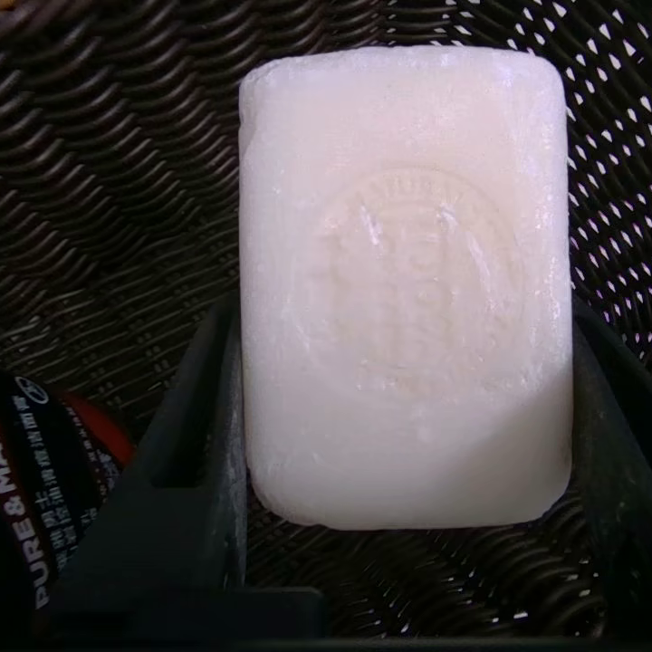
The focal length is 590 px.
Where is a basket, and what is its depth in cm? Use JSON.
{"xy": [5, 129], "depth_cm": 14.6}
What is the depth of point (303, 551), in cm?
20.1
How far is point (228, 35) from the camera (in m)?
0.161
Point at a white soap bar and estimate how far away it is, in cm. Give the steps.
Position in the image: (408, 273)
Edges: (401, 48), (410, 527)
Span in the image = √((410 - 401)² + (527 - 48)²) = 479 px
Physical span ≈ 8.7 cm
Depth = focal length × physical span / span in the image = 590 × 8.7 / 479 = 10.7 cm
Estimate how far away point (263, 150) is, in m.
0.105
